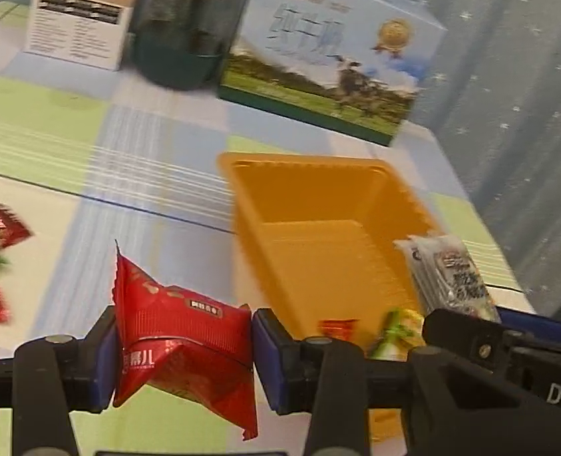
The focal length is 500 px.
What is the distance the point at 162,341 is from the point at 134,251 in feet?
0.945

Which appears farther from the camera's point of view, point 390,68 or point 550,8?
point 550,8

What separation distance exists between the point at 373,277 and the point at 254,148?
0.216 meters

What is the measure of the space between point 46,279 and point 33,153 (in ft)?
0.513

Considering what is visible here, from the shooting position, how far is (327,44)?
0.626 meters

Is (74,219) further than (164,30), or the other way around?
(164,30)

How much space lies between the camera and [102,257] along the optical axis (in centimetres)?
38.3

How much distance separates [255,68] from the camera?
0.638 meters

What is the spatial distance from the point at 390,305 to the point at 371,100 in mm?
332

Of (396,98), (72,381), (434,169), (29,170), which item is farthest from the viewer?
(434,169)

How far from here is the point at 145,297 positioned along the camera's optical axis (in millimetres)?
136

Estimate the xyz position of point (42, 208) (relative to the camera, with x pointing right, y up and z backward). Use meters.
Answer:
(-0.204, 0.015, -0.392)

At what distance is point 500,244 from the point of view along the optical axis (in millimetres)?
1274

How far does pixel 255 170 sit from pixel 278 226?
7.1cm

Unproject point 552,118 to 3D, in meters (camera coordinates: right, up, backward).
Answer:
(0.650, 0.240, -1.022)

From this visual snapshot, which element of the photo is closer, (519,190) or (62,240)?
(62,240)

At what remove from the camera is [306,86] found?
66.3cm

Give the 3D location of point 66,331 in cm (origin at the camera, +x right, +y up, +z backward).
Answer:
(-14.7, -7.5, -32.1)

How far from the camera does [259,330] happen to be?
0.440ft

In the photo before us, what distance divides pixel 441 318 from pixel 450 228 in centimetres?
45.5

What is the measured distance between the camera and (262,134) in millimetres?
629

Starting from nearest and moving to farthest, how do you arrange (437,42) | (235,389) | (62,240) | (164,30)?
(235,389) < (62,240) < (164,30) < (437,42)

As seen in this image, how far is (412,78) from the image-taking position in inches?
26.33
